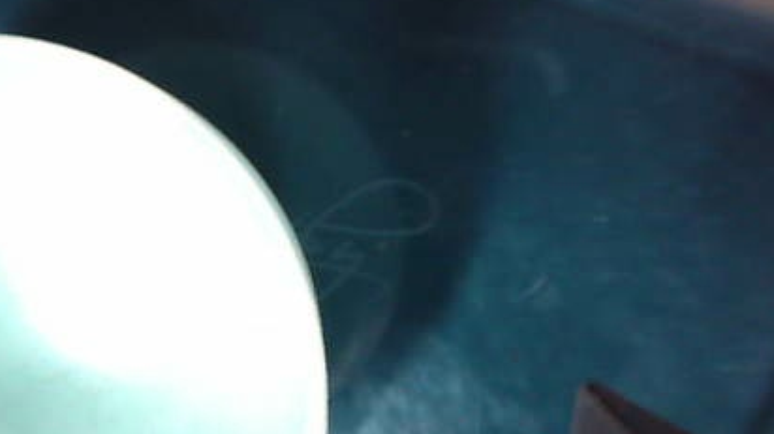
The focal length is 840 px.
Compute the displacement from the fingertips to the dark tray located at (587, 250) in the end-effector frame. Right: 6.7cm, up: 0.0cm and forward: 5.7cm.
